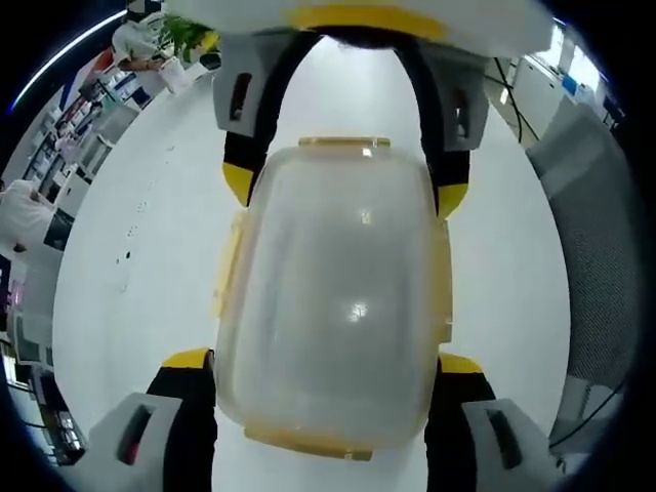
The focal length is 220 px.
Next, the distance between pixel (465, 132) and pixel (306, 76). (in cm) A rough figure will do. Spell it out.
thirty-nine centimetres

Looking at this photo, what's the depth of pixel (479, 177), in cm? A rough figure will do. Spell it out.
nineteen centimetres

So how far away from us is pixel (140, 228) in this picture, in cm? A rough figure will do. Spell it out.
twenty-four centimetres

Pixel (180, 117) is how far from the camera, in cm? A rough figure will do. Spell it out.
thirty-five centimetres

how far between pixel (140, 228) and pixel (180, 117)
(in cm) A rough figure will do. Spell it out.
thirty-one centimetres

